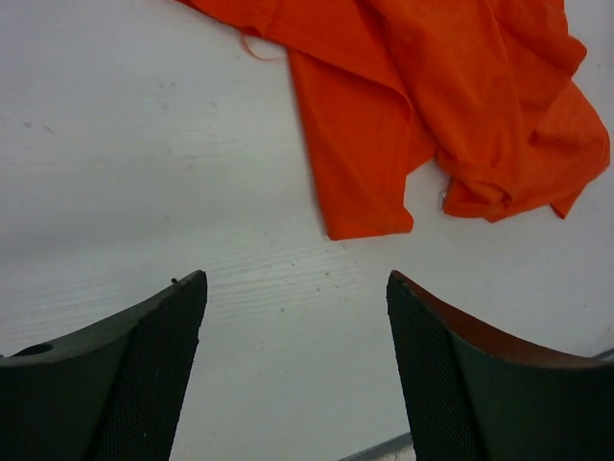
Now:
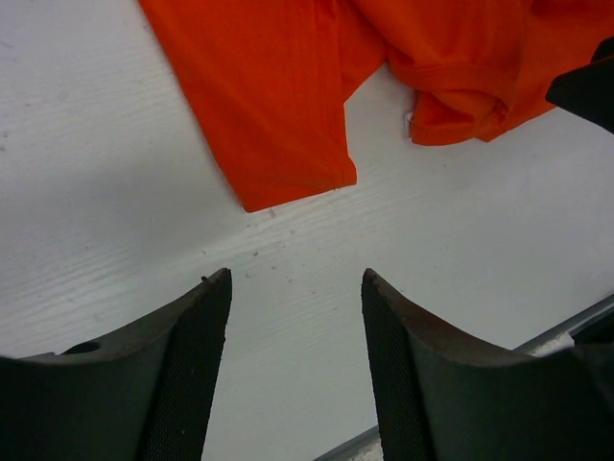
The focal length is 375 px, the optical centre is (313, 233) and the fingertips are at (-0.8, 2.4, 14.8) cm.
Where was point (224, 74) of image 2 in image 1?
[337, 144]
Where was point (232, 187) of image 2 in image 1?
[324, 221]
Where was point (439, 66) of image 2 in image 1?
[472, 165]
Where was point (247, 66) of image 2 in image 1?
[352, 142]
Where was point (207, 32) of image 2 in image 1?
[333, 116]
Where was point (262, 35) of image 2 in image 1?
[365, 125]
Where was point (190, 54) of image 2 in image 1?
[319, 128]
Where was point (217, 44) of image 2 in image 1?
[337, 125]
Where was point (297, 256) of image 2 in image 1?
[355, 281]
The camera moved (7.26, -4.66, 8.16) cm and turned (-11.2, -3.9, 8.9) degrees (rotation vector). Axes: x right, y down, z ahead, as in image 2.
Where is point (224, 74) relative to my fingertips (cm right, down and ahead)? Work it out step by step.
In image 1: (337, 144)
Lens distortion: small
With the camera's turn undone = (337, 144) rotated by (11.2, 3.9, -8.9) degrees = (344, 56)
Parallax in x = 344 - 224 = 120 px
Pixels from centre = 344 - 313 = 31 px
Depth = (focal length × move right - pixels from centre × move ahead) / parallax = (375 × 7.26 - 31 × 8.16) / 120 = (2722.5 - 252.96) / 120 = 2469.54 / 120 = 20.6 cm
Right of the camera = (x - centre x) × depth / focal length = (224 - 313) × 20.6 / 375 = -4.9 cm
Down from the camera = (y - centre y) × depth / focal length = (74 - 233) × 20.6 / 375 = -8.7 cm
From the fingertips = (right, down, depth) - fingertips = (-4.9, -8.7, 20.6) - (-0.8, 2.4, 14.8) = (-4.1, -11.1, 5.8) cm
Between the fingers? no
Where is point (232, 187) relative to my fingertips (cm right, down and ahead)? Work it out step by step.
In image 1: (324, 221)
Lens distortion: small
With the camera's turn undone = (324, 221) rotated by (11.2, 3.9, -8.9) degrees = (342, 143)
Parallax in x = 342 - 232 = 110 px
Pixels from centre = 342 - 313 = 29 px
Depth = (focal length × move right - pixels from centre × move ahead) / parallax = (375 × 7.26 - 29 × 8.16) / 110 = (2722.5 - 236.64) / 110 = 2485.86 / 110 = 22.6 cm
Right of the camera = (x - centre x) × depth / focal length = (232 - 313) × 22.6 / 375 = -4.9 cm
Down from the camera = (y - centre y) × depth / focal length = (187 - 233) × 22.6 / 375 = -2.8 cm
From the fingertips = (right, down, depth) - fingertips = (-4.9, -2.8, 22.6) - (-0.8, 2.4, 14.8) = (-4.1, -5.2, 7.8) cm
Between the fingers? no
